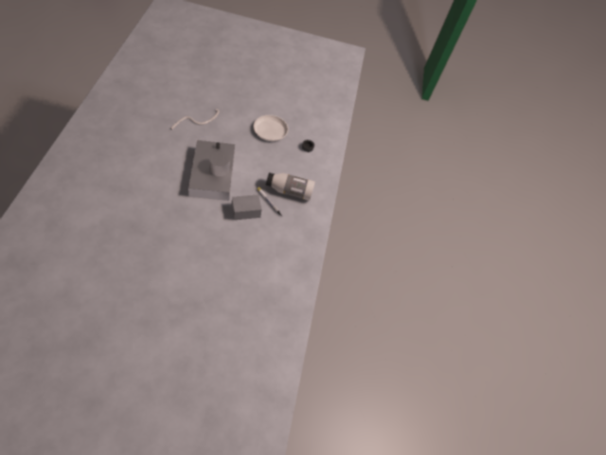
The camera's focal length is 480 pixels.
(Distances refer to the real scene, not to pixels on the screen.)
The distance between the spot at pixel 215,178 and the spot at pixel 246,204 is 9cm.
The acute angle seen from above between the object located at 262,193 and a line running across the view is 51°.
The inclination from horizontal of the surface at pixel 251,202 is 0°.
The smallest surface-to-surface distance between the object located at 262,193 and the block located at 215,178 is 6cm.
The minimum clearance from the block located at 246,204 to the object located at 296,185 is 4cm.
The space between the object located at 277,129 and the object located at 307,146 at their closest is 4cm.
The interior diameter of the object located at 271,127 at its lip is 8cm.
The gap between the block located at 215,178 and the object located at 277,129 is 7cm.
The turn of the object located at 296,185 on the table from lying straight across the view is 12°.
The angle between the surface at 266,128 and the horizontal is 0°.
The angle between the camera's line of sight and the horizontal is 55°.
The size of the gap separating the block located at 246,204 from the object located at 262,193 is 2cm.
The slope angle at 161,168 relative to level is 0°.
